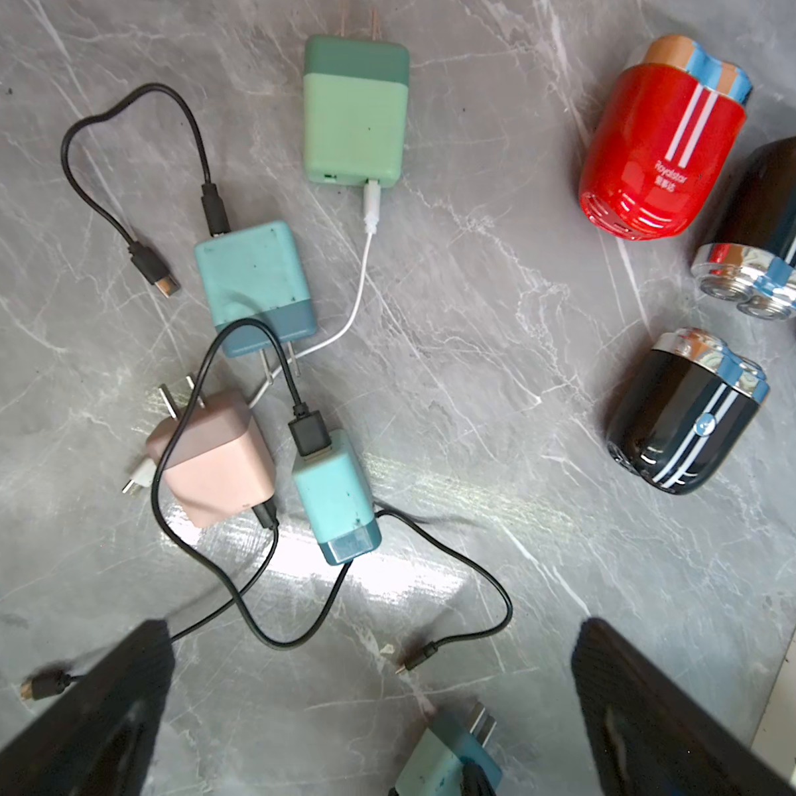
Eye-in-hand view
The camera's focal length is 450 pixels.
fingertips to the red shaver: 20.4 centimeters
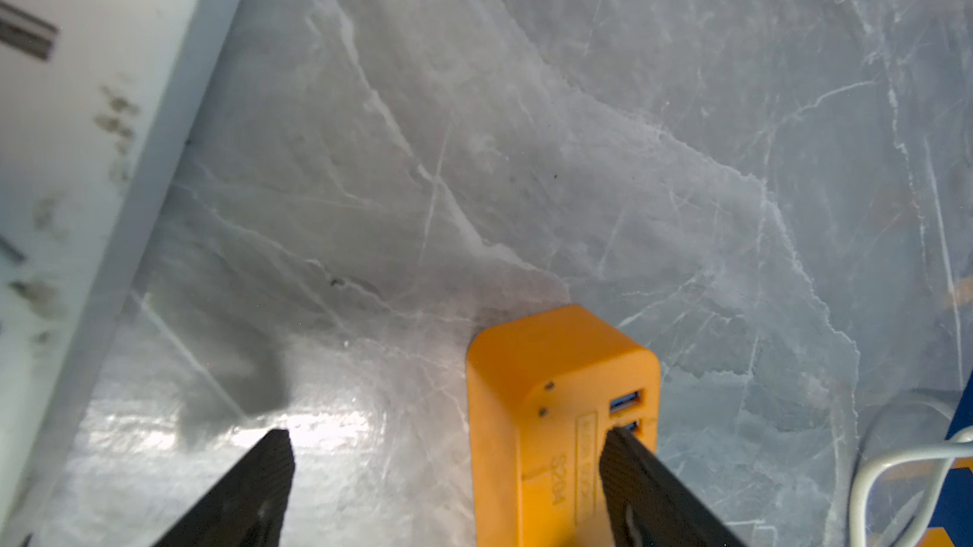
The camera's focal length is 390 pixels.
fingertips to the orange power strip at (514, 429): 1.7 centimeters
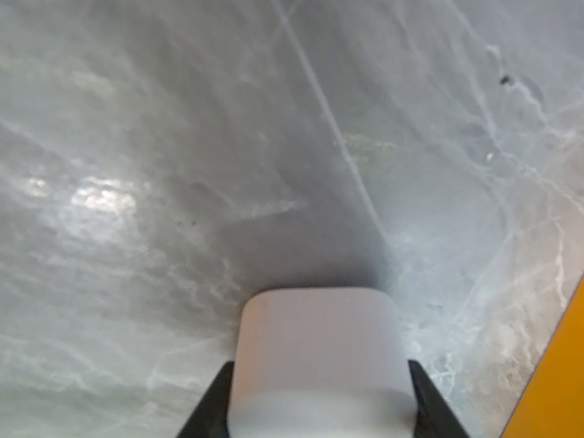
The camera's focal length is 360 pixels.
fingertips to the white strip at (316, 344): 2.4 centimeters
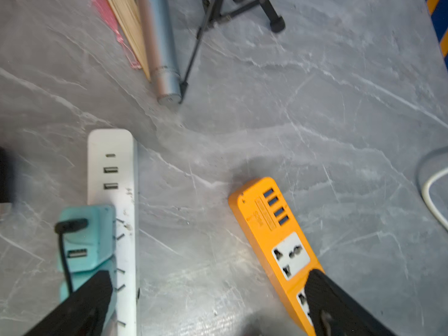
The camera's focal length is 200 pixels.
fingertips to the long white power strip at (111, 181): 13.5 centimeters
